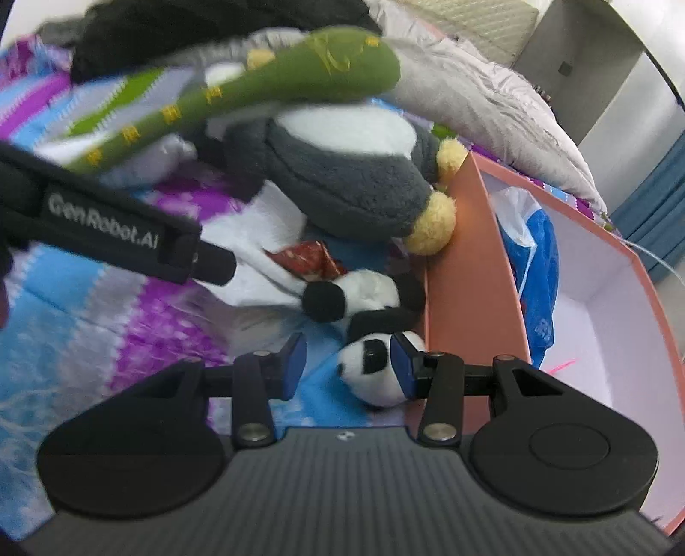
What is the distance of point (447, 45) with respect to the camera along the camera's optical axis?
2.619 ft

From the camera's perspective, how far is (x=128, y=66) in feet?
1.127

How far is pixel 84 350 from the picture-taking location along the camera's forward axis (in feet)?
0.522

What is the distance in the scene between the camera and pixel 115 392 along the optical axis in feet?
0.506

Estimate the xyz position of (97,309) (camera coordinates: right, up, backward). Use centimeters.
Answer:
(-18.5, -3.3, -18.0)

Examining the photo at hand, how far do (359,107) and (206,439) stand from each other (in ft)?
0.896

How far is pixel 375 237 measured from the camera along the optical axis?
24.7 centimetres

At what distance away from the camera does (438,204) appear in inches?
9.30

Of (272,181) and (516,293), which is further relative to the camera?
(272,181)

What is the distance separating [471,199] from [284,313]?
0.164 m

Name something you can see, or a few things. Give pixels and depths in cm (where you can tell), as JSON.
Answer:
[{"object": "grey duvet", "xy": [492, 99]}, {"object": "blue plastic bag", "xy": [534, 265]}, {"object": "open orange box", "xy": [463, 278], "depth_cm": 20.8}]

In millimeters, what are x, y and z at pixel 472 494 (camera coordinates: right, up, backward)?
(20, -38, -39)

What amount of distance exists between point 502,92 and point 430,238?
0.813 meters

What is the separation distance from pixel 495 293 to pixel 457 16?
1789 millimetres

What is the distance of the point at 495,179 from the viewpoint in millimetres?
266

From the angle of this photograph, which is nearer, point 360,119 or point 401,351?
point 401,351

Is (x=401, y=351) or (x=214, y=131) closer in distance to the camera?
(x=401, y=351)

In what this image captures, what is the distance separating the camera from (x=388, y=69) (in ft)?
0.820
